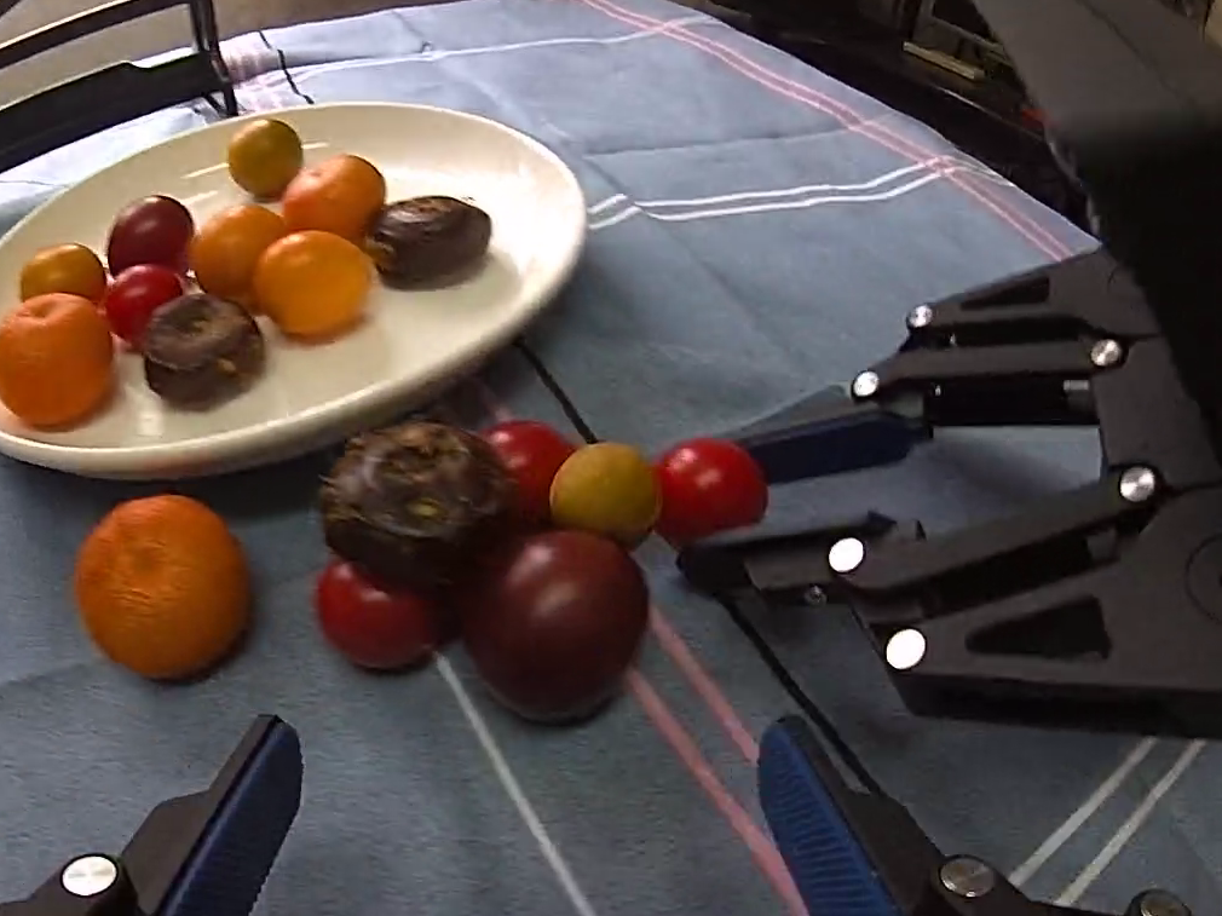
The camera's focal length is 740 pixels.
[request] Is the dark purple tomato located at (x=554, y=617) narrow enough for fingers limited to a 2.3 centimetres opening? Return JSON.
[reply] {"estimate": false}
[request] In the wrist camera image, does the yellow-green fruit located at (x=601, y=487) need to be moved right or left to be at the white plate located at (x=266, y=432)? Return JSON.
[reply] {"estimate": "left"}
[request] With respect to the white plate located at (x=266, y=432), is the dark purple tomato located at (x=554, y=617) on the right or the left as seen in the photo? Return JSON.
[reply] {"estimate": "right"}
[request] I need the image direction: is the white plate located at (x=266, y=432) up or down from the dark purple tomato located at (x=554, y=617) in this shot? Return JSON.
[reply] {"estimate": "up"}
